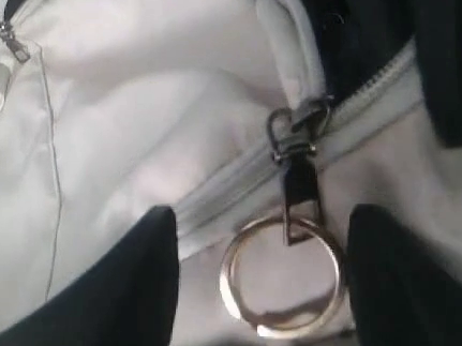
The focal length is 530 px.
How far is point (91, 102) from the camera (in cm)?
34.7
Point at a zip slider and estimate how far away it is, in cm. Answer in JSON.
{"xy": [5, 32], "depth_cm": 38.5}
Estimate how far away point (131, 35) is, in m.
0.348
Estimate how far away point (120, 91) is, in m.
0.330
